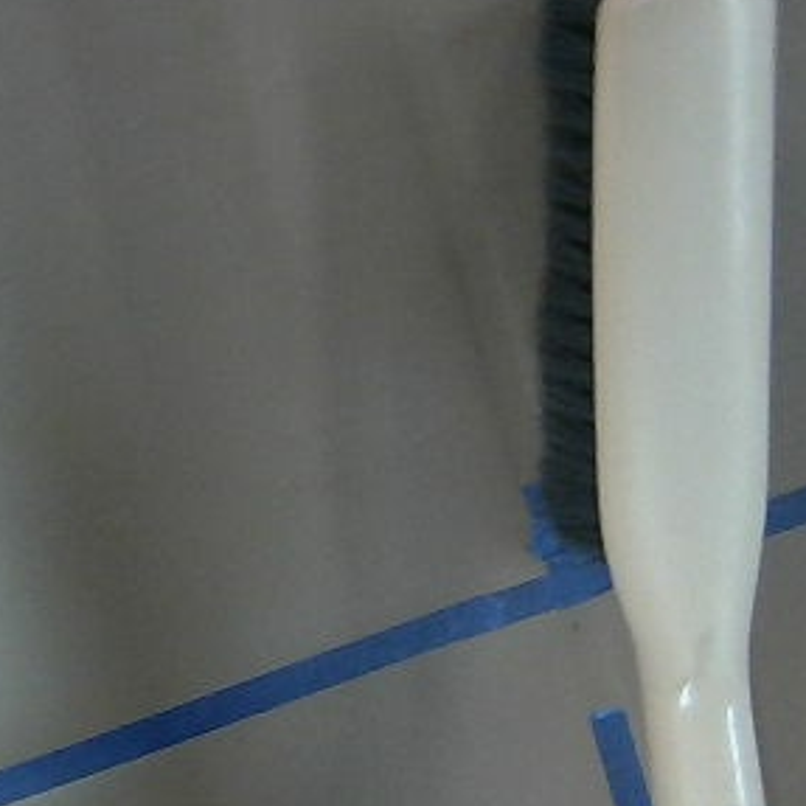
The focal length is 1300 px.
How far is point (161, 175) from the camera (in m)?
0.310
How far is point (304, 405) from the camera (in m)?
0.320
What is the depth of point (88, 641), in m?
0.328
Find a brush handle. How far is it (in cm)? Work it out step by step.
Position in the image: (683, 91)
Edges: (602, 509), (762, 511)
Apparent size = √((762 - 602)² + (511 - 509)²) = 160 px
Physical size ≈ 3.4 cm
Distance = focal length · physical size / apparent size = 1300 · 3.4 / 160 = 27.6 cm
